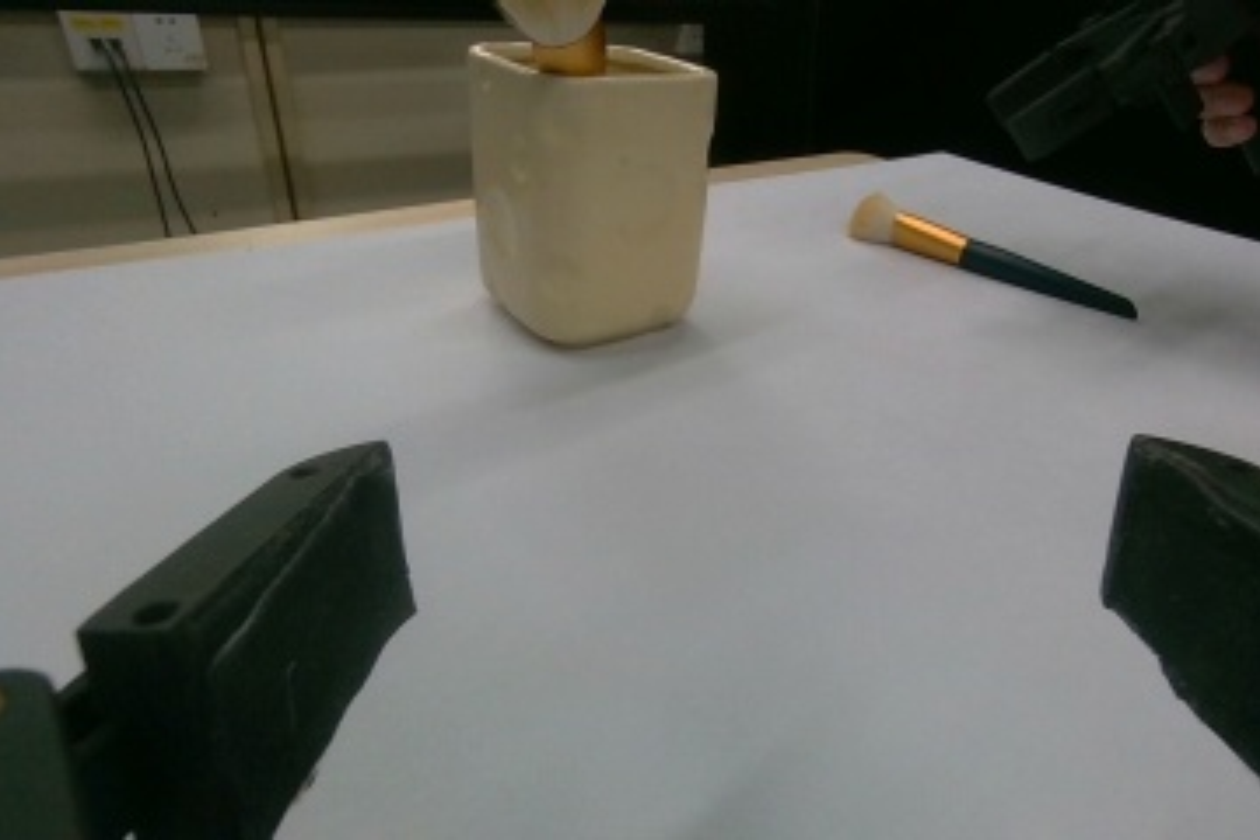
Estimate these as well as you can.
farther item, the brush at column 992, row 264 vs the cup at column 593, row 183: The brush.
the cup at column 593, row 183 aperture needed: 97 mm.
